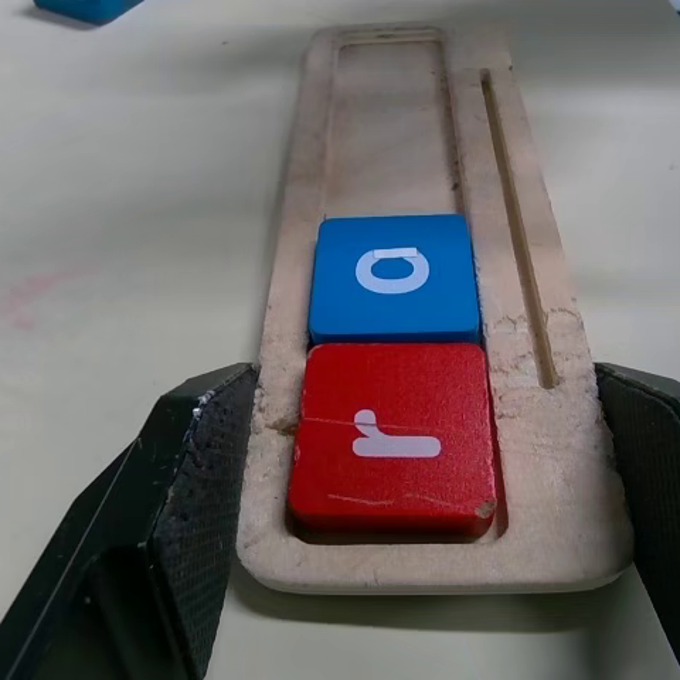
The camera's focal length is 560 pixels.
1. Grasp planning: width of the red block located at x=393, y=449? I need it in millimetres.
31
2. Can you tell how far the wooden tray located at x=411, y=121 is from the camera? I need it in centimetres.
14.9
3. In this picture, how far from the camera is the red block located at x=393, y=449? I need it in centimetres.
8.6
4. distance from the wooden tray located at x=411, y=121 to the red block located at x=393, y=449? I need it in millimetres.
100
